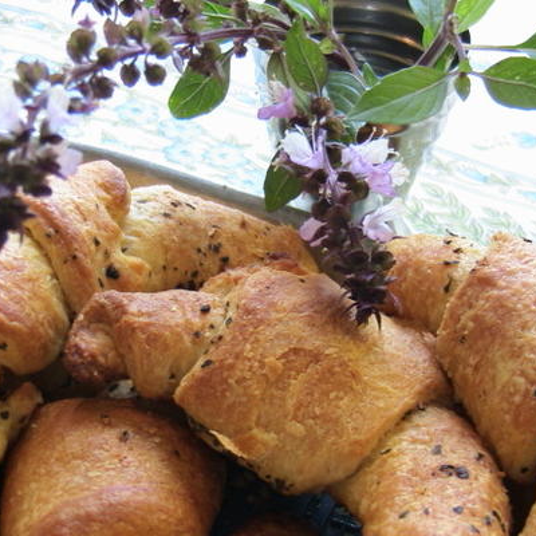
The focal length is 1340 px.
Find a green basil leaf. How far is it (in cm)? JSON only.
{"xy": [528, 85], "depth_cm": 33.8}
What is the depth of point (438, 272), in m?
0.345
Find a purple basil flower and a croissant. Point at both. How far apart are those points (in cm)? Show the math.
Purple basil flower: pixel (371, 164), depth ≈ 31.8 cm
Croissant: pixel (265, 367), depth ≈ 31.4 cm
Offset across the image ≈ 5.4 cm
Depth offset = 31.8 − 31.4 = 0.4 cm
Total distance = √(offset across the image² + depth offset²) = √(5.4² + 0.4²) = 5.4 cm
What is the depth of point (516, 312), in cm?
31.9
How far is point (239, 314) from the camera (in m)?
0.322
